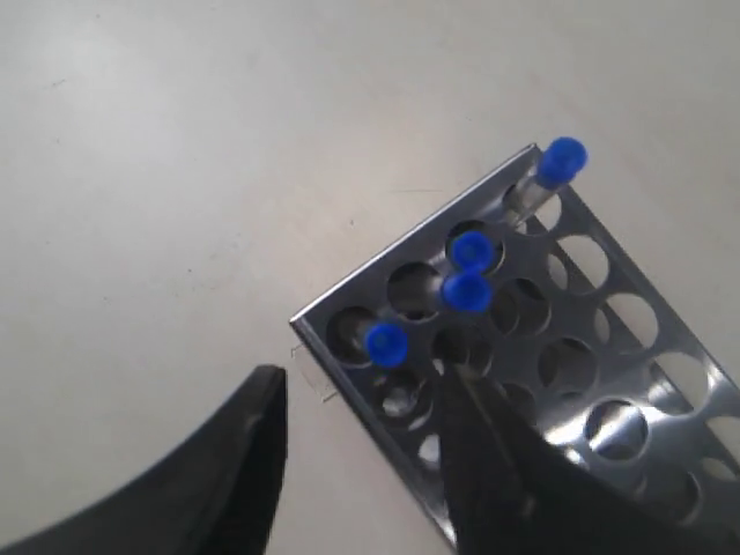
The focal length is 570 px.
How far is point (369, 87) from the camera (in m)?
0.290
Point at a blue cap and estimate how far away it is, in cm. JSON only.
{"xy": [567, 156], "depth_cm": 16.4}
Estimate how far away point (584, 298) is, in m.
0.196
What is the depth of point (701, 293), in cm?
28.1
